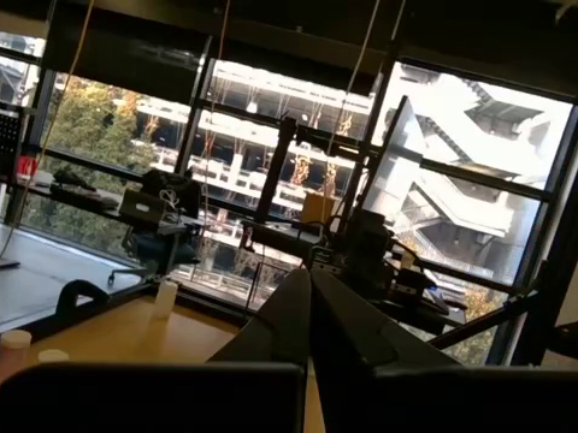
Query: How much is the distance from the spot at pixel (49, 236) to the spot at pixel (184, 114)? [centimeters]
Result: 169.7
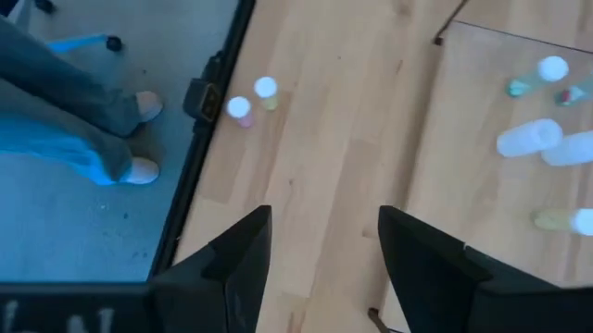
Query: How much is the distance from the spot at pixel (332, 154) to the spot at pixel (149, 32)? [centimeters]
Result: 132.0
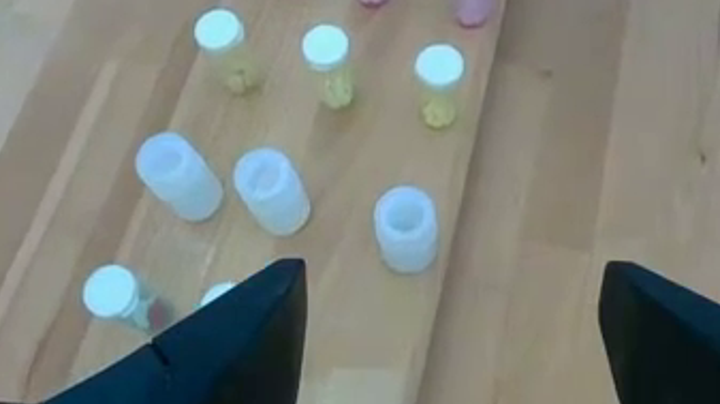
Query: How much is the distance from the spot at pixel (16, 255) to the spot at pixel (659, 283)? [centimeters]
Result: 47.7
